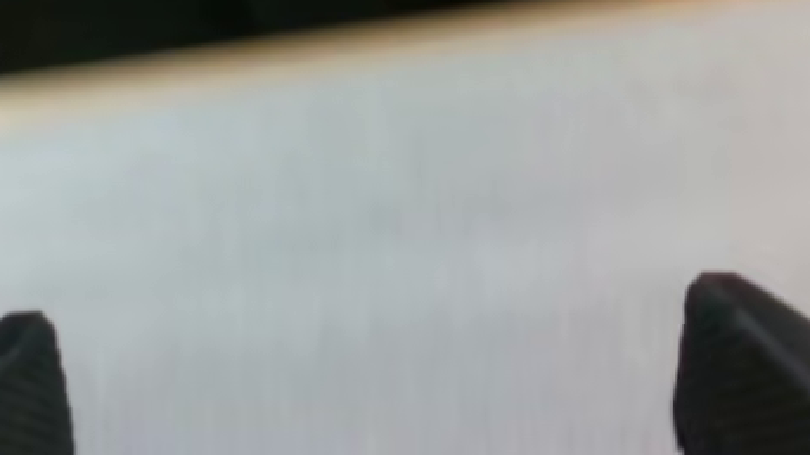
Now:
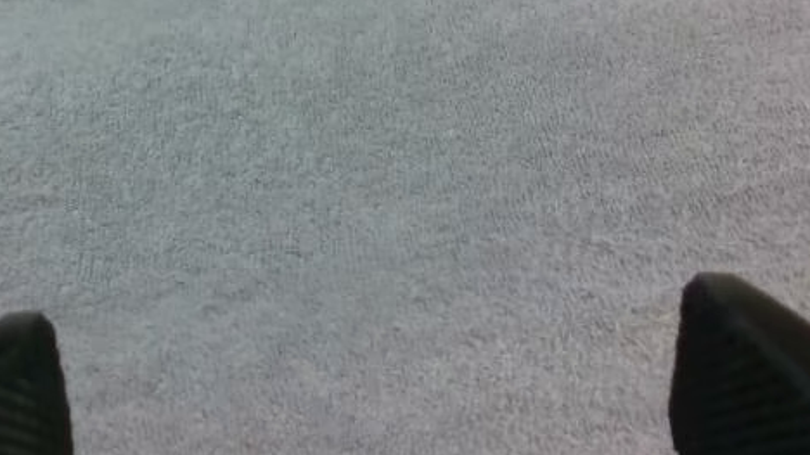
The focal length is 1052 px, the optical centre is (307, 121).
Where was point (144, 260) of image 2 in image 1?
out of view
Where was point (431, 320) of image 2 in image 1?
out of view
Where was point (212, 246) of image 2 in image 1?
out of view
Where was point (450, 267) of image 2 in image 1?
out of view
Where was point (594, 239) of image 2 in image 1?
out of view
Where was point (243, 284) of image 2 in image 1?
out of view
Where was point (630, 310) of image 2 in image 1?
out of view
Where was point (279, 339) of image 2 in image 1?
out of view
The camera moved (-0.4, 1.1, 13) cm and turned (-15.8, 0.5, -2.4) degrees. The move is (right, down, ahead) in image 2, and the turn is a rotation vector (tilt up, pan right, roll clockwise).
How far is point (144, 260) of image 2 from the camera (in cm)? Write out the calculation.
In image 1: out of view, so can't triangulate
Depth by eye ≈ 37.9 cm
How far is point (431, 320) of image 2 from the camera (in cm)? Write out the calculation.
In image 1: out of view, so can't triangulate
Depth by eye ≈ 35.0 cm
